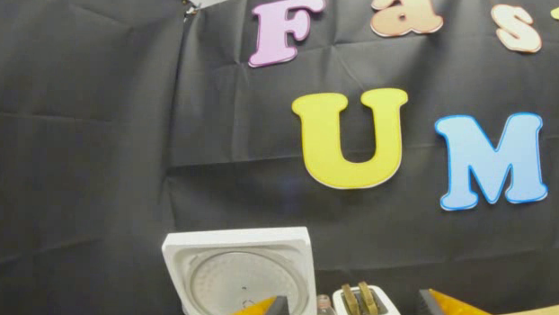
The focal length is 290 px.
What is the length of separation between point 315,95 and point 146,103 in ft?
2.212

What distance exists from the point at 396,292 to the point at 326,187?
18.06 inches

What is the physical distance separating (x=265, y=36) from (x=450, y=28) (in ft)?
2.314

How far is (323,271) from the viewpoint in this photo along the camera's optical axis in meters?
0.866

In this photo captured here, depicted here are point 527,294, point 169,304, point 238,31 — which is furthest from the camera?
point 238,31

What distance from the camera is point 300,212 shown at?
3.029 ft

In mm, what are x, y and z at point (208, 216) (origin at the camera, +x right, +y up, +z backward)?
(-276, -246, -1053)

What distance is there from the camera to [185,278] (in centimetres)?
48.7

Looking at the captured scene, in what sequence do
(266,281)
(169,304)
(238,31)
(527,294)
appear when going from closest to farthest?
(266,281) < (527,294) < (169,304) < (238,31)

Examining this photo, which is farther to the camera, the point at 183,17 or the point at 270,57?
the point at 183,17

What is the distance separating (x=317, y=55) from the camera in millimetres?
976

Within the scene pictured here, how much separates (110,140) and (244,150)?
0.504 m

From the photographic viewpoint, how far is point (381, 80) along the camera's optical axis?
86.3 cm

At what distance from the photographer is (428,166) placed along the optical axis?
776 millimetres

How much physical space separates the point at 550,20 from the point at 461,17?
387 millimetres

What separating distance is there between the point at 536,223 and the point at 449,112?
498 mm

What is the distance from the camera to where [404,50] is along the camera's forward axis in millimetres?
832

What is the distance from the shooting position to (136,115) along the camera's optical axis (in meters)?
1.013

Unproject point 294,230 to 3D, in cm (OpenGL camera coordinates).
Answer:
(2.2, -14.1, -47.4)

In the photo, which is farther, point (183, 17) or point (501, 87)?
point (183, 17)

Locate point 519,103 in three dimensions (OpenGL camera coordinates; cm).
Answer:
(73.0, 21.1, -65.2)

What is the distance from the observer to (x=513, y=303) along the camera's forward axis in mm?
588
